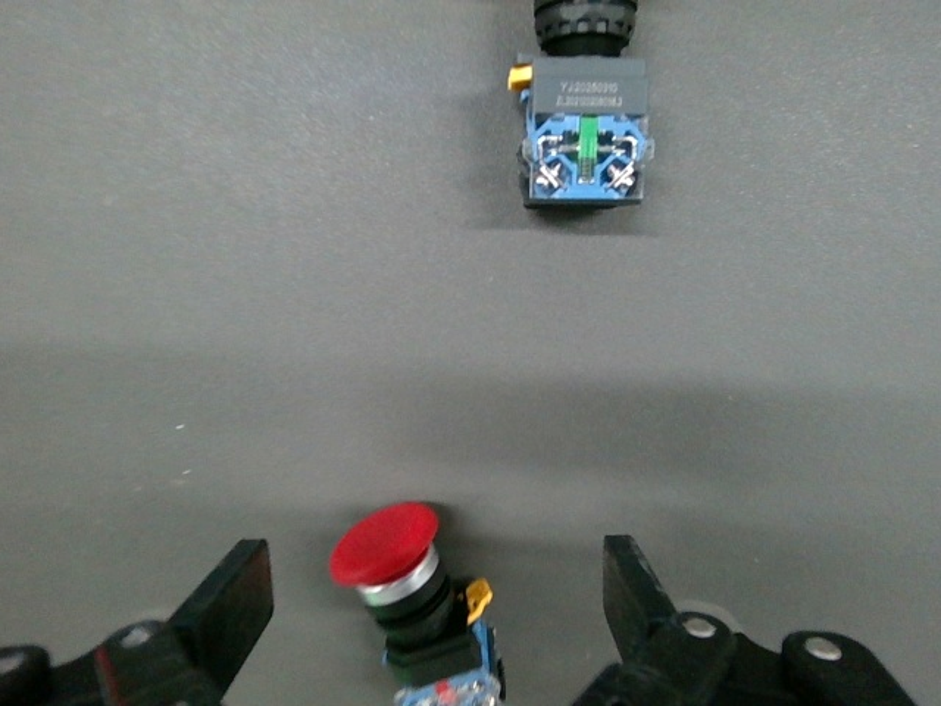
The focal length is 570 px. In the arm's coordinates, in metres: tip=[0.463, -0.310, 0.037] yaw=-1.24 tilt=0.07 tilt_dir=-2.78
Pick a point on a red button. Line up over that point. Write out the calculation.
Red button: pixel (385, 549)
Spot straight below the gripper: (446, 509)
Gap right in the picture: about -0.019 m
Gap up in the picture: about -0.004 m
Picture right, in the arm's axes = (cos(yaw), sin(yaw)) = (cos(-1.24), sin(-1.24)) = (0.325, -0.946)
Picture up, in the arm's axes = (-sin(yaw), cos(yaw)) = (0.946, 0.325)
Move = gap right * picture right + gap up * picture up = -0.019 * (0.325, -0.946) + (-0.004) * (0.946, 0.325) = (-0.010, 0.017) m
New position = tip + move = (0.463, -0.310) + (-0.010, 0.017) = (0.453, -0.293) m
Length of the move = sqrt((-0.010)^2 + 0.017^2) = 0.01972 m
Lined up before moving (within 0.02 m)? 0.01972 < 0.02, so yes
